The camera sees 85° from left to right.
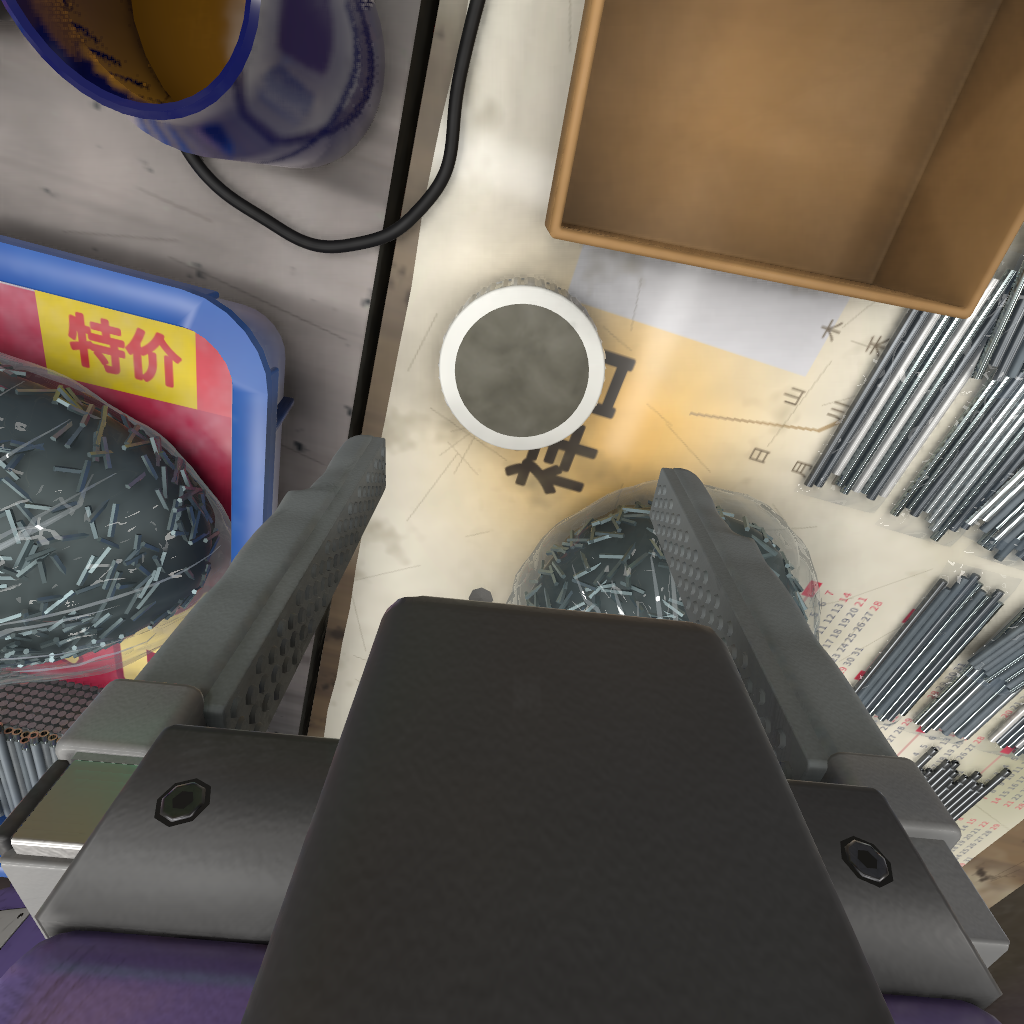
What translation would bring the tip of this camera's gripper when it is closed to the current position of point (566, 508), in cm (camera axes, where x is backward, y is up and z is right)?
(-11.2, -0.9, 2.4)

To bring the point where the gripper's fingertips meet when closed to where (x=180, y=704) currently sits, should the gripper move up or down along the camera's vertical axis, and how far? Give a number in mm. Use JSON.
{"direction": "down", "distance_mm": 35}

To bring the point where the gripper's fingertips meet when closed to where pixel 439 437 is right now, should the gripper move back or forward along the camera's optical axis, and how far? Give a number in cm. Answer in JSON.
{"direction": "forward", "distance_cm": 9.5}

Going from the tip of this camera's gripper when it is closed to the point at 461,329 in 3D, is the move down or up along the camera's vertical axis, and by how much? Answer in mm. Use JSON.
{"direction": "up", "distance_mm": 61}

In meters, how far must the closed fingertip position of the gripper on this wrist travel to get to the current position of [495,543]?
0.126

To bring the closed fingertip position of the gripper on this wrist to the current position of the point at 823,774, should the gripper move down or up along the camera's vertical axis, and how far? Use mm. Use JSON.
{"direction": "down", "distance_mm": 48}

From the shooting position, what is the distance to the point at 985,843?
0.407 m

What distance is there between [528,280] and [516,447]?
0.219ft

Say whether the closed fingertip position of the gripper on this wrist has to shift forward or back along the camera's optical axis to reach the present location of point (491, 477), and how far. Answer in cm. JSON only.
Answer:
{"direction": "forward", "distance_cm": 10.4}

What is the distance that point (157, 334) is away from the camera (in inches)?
9.41

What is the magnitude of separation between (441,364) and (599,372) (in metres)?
0.063

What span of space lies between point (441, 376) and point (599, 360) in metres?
0.064

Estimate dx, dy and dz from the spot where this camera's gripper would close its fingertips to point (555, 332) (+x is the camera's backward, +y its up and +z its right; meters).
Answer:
(-0.048, 0.059, 0.014)

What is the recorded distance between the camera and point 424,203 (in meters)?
0.212

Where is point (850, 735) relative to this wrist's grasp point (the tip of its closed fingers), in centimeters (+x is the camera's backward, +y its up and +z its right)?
(8.6, -4.3, 4.7)

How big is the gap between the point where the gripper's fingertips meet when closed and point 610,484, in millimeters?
114

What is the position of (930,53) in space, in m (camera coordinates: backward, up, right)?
(-0.187, 0.153, 0.140)

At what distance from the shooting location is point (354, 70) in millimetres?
165

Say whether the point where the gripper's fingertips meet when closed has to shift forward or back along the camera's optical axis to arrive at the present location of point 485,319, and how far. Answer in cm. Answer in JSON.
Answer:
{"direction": "forward", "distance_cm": 4.7}

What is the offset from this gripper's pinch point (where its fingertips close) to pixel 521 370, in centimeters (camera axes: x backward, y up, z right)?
(-5.6, 4.6, 0.1)
